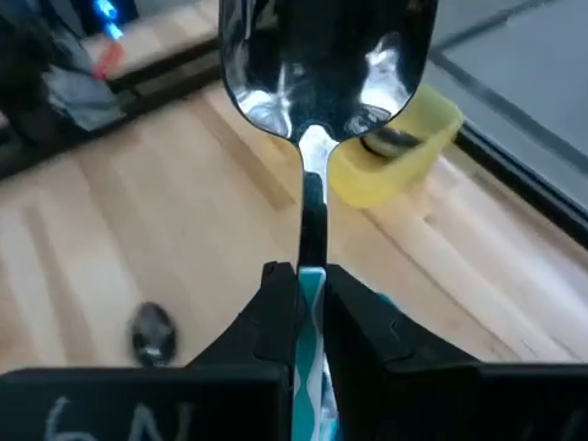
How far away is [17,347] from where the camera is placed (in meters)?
0.319

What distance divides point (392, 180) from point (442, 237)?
0.233 ft

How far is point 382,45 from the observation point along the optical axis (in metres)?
0.110

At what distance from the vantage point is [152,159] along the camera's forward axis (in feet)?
1.407

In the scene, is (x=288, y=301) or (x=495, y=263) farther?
(x=495, y=263)

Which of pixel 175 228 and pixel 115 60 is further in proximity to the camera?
pixel 115 60

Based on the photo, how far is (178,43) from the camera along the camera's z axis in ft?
1.751

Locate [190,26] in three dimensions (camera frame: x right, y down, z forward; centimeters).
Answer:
(-14.7, -27.6, 55.8)

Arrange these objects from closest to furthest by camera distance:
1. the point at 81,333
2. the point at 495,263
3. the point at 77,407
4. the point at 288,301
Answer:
the point at 77,407, the point at 288,301, the point at 81,333, the point at 495,263

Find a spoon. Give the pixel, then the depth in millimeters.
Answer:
(320, 55), 110 millimeters

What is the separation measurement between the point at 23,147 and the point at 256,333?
1.521 feet

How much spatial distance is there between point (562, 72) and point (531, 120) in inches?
15.17

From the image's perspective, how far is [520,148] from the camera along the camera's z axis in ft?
5.079

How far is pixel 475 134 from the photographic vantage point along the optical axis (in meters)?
0.429

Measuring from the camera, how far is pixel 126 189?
407 mm

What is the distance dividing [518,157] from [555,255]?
0.107 metres

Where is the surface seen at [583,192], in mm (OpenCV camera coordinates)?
(1022, -97, 1437)

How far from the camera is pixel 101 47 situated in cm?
52.9
